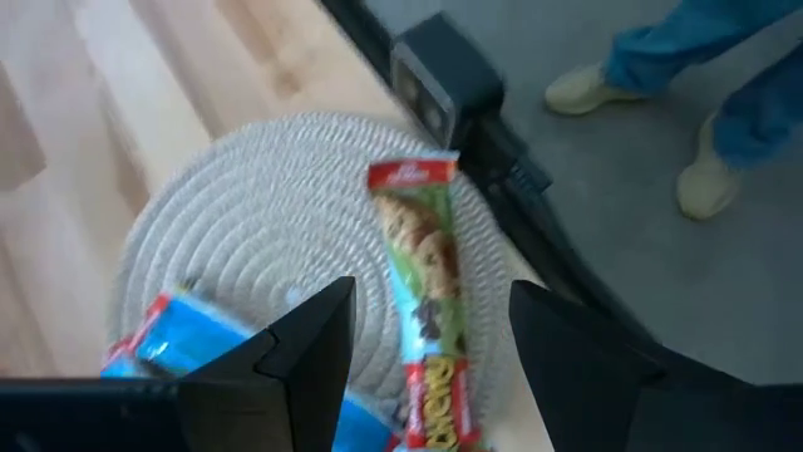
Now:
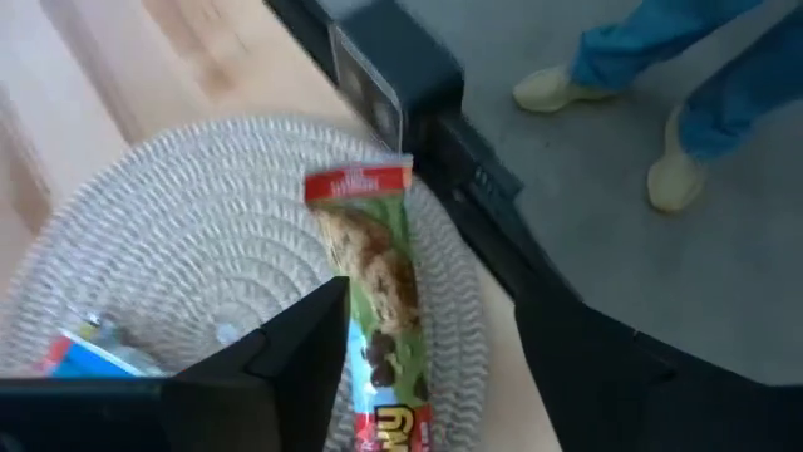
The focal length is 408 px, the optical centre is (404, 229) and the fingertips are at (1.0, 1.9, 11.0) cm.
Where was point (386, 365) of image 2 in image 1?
[432, 324]
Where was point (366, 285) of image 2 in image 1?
[417, 260]
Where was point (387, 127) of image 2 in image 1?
[436, 128]
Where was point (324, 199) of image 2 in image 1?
[382, 186]
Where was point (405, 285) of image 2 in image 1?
[450, 261]
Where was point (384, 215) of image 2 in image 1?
[432, 202]
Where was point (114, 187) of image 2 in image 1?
[201, 174]
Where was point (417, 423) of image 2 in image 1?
[456, 372]
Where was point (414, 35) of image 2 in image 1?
[464, 50]
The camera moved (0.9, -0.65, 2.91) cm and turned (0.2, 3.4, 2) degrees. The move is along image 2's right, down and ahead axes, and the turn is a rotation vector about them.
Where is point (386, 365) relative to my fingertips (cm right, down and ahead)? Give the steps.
Same point in image 1: (432, 324)
Lens distortion: small
Without the rotation = (432, 324) rotated by (-0.2, -3.4, -2) degrees = (411, 325)
Disparity in y = 325 - 365 = -40 px
Pixels from centre = 325 - 229 = 96 px
Depth = (focal length × move down - pixels from centre × move ahead) / disparity = (408 × (-0.65) - 96 × 2.91) / (-40) = (-265.2 - 279.36) / (-40) = -544.56 / (-40) = 13.6 cm
Right of the camera = (x - centre x) × depth / focal length = (386 - 404) × 13.6 / 408 = -0.6 cm
Down from the camera = (y - centre y) × depth / focal length = (365 - 229) × 13.6 / 408 = 4.5 cm
Offset = (right, down, depth) - fingertips = (-0.6, 4.5, 13.6) - (1.0, 1.9, 11.0) = (-1.6, 2.6, 2.6) cm
Between the fingers? no
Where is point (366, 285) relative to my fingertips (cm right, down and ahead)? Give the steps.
Same point in image 1: (417, 260)
Lens distortion: small
Without the rotation = (417, 260) rotated by (-0.2, -3.4, -2) degrees = (394, 261)
Disparity in x = 394 - 366 = 28 px
Pixels from centre = 394 - 404 = -10 px
Depth = (focal length × move right - pixels from centre × move ahead) / disparity = (408 × 0.9 - (-10) × 2.91) / 28 = (367.2 - (-29.1)) / 28 = 396.3 / 28 = 14.2 cm
Right of the camera = (x - centre x) × depth / focal length = (366 - 404) × 14.2 / 408 = -1.3 cm
Down from the camera = (y - centre y) × depth / focal length = (285 - 229) × 14.2 / 408 = 1.9 cm
Offset = (right, down, depth) - fingertips = (-1.3, 1.9, 14.2) - (1.0, 1.9, 11.0) = (-2.3, 0.0, 3.2) cm
Between the fingers? no
